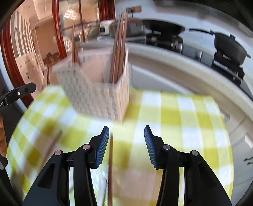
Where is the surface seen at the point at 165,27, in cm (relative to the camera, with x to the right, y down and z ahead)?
(22.9, -45.4, 40.6)

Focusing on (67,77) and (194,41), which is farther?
(194,41)

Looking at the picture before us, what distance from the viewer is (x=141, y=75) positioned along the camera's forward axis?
1.763 feet

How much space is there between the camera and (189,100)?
0.891 ft

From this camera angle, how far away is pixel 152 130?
211mm

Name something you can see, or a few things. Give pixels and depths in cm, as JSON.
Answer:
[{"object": "white woven basket", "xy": [98, 98], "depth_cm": 18.1}, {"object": "bench", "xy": [182, 114], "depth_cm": 23.7}]

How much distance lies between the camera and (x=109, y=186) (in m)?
0.129

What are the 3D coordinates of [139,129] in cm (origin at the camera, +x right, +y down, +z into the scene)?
(2.9, 5.7, 21.6)

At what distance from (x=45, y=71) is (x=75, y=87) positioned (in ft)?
15.455

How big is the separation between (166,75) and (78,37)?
3.754 meters

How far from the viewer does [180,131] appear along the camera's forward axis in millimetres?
201

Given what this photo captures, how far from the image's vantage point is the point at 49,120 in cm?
24.4

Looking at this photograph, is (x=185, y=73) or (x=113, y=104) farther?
(x=185, y=73)

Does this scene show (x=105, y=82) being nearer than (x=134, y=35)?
Yes

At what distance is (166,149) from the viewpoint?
73 millimetres

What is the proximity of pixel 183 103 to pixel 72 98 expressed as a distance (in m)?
0.313

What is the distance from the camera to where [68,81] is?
165 millimetres

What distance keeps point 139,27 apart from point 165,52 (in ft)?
2.032
